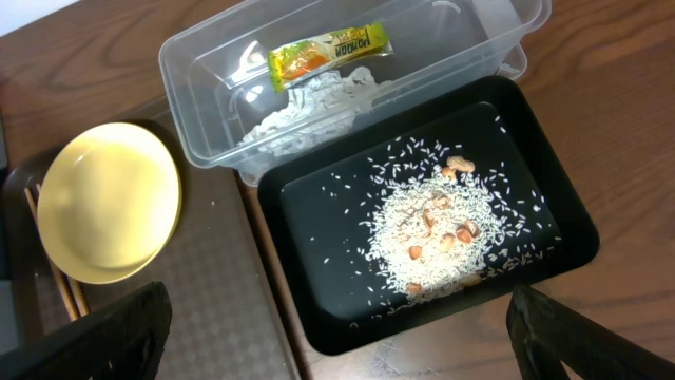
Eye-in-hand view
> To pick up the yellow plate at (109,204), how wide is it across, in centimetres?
roughly 18.6 cm
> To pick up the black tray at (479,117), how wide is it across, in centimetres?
roughly 27.5 cm
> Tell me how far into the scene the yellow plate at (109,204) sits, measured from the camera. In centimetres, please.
roughly 41.2 cm
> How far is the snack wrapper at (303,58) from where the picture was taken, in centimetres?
roughly 36.6 cm
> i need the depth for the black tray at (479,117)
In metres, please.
roughly 0.357 m
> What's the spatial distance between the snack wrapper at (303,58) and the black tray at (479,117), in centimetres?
roughly 19.6 cm
